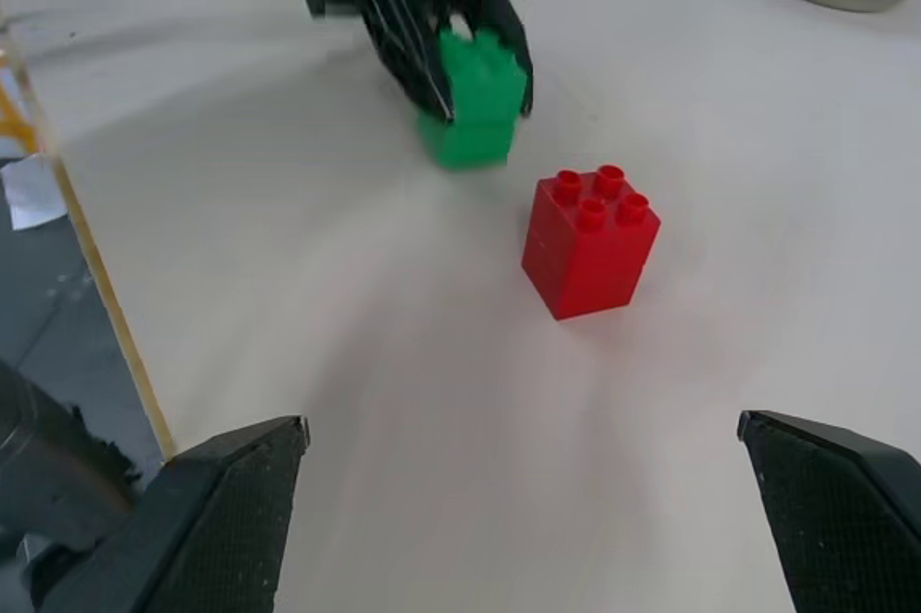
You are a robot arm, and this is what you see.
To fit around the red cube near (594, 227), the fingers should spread 4.3 cm.
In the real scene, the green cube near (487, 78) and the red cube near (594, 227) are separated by 8.8 cm, point to point.
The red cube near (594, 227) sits 20.2 cm from the camera.
